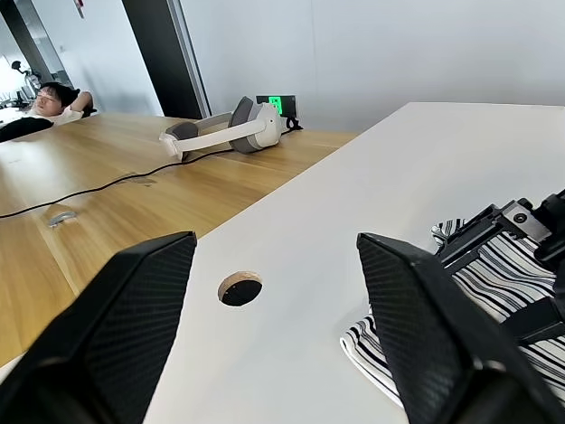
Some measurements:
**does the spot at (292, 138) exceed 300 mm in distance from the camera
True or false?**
True

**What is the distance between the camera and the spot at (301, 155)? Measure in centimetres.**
Around 59.0 cm.

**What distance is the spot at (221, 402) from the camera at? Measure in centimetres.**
The depth is 19.7 cm.

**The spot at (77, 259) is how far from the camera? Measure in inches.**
15.5 in or so.

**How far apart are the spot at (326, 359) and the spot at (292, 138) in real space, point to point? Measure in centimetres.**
Around 55.6 cm, point to point.

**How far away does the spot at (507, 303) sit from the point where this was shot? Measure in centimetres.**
Depth: 22.3 cm.

